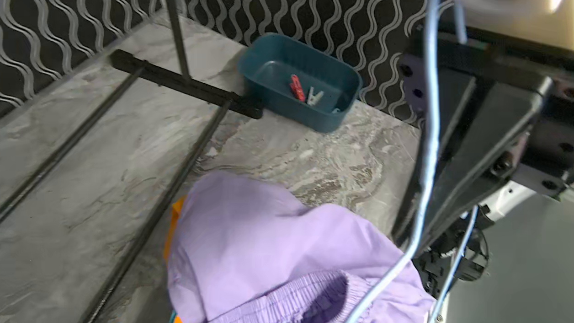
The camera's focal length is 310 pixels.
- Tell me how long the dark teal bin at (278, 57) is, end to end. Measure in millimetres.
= 249
